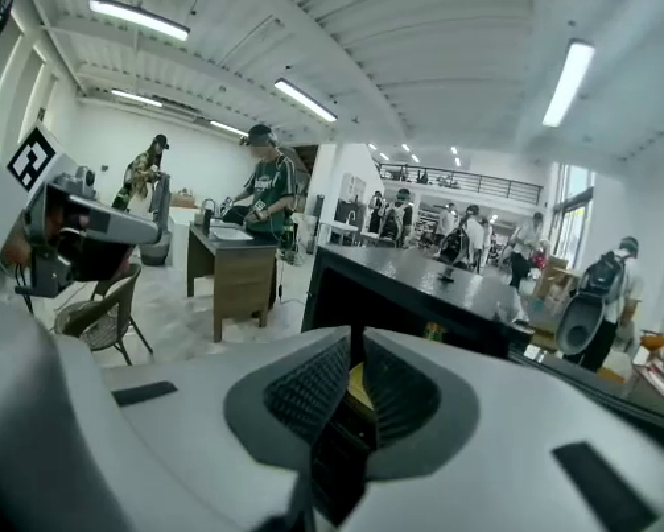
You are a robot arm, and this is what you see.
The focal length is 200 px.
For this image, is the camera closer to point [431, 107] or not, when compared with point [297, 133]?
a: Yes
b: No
a
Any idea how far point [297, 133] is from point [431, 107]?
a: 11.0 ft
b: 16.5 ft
a
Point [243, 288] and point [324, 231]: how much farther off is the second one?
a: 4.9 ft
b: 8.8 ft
b
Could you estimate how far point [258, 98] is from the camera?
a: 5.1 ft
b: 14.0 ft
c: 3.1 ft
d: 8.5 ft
d
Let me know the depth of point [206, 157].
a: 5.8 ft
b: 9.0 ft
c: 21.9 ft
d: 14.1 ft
d
